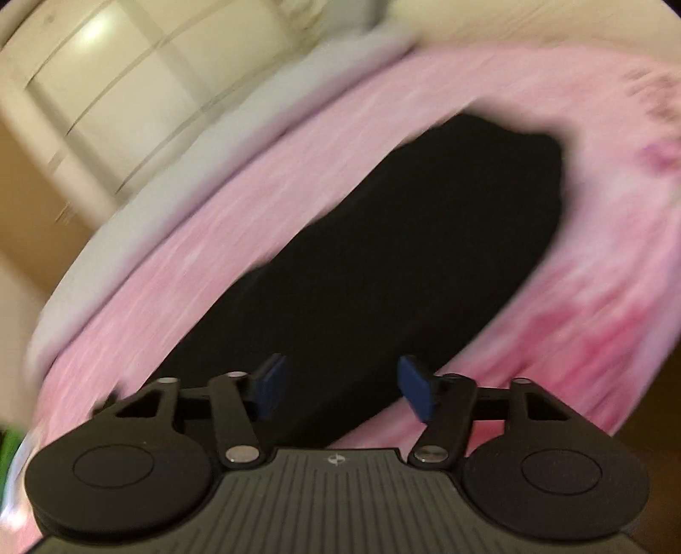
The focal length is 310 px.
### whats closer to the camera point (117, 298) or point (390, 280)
Point (390, 280)

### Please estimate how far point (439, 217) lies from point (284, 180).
~0.455m

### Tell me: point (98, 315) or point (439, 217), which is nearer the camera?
Point (439, 217)

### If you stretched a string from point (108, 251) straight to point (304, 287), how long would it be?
~0.945m

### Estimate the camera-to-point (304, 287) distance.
~0.288m

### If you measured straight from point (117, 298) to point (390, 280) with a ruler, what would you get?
~0.927m

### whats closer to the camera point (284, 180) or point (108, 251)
Point (284, 180)

